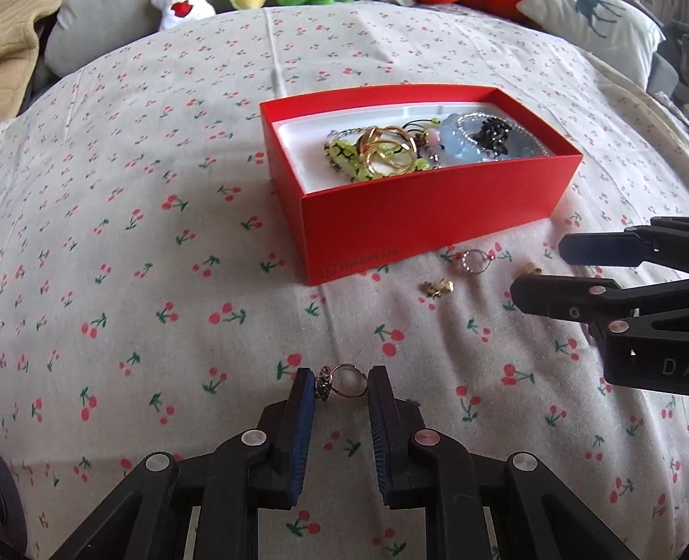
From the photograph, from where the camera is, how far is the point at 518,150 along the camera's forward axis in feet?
0.559

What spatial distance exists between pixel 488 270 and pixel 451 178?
0.214 ft

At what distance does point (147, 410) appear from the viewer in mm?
118

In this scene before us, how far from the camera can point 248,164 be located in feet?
0.647

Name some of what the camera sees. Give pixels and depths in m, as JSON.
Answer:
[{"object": "dark ornament", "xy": [342, 381], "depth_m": 0.128}]

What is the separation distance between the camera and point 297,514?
0.320 ft

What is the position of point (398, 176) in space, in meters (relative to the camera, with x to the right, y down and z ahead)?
(0.021, -0.044, 0.117)

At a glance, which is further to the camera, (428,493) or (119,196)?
(119,196)

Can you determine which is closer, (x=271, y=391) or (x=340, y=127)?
(x=271, y=391)

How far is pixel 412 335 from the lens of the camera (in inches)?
5.67

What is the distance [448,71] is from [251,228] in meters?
0.327

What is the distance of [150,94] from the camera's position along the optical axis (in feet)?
0.873

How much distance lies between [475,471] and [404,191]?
104 millimetres

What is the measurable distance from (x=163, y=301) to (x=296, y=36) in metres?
0.380

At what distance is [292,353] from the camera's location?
13.7 cm

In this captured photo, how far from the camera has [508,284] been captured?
0.529 ft

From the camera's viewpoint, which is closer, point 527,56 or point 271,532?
point 271,532

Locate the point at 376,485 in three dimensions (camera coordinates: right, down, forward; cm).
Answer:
(1.2, 7.5, 10.4)
